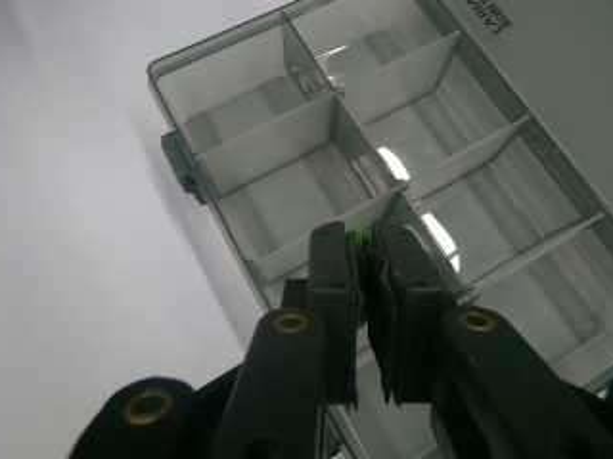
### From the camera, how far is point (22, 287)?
19.3 cm.

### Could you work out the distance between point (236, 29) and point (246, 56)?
1.5 cm.

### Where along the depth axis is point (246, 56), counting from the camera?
19.6 cm.

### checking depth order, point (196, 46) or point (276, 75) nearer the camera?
Point (196, 46).

